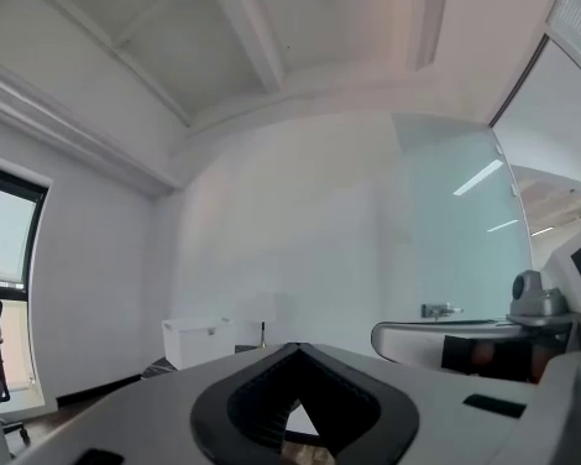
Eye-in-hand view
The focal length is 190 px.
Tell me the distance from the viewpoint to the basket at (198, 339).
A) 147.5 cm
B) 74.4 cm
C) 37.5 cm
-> B
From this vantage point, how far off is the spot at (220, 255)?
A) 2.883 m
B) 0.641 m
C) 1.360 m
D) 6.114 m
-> C
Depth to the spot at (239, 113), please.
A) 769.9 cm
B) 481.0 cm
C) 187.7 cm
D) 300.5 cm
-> C
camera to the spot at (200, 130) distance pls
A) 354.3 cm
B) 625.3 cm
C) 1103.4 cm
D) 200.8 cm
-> D
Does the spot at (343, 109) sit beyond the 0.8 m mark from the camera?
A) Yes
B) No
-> A
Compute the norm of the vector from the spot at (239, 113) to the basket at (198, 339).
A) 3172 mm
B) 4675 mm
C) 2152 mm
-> C
